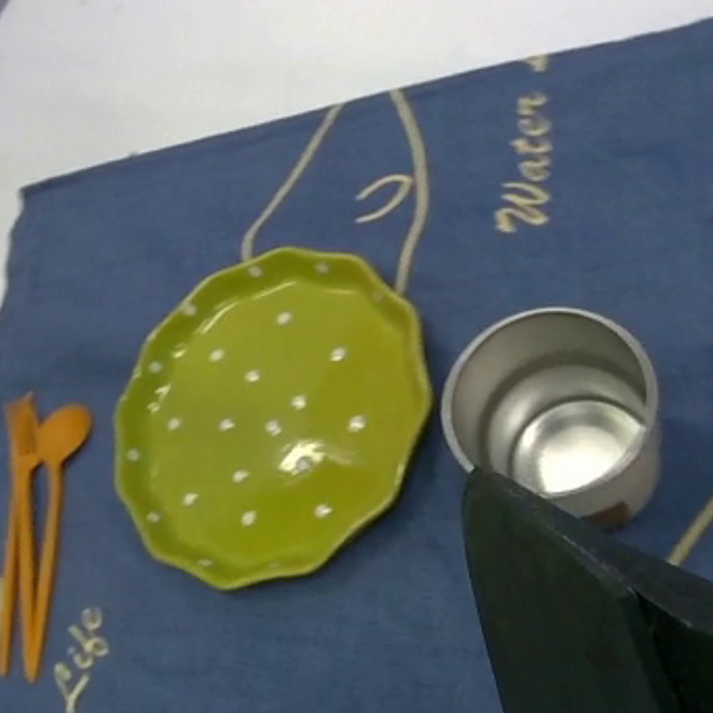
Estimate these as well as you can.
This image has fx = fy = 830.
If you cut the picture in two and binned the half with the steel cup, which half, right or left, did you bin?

right

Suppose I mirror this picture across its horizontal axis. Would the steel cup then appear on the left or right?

right

